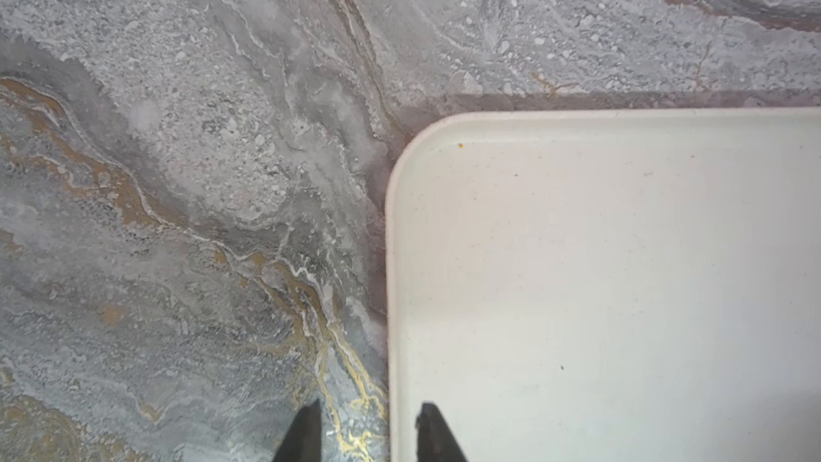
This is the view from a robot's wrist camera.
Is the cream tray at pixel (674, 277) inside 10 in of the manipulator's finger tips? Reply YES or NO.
YES
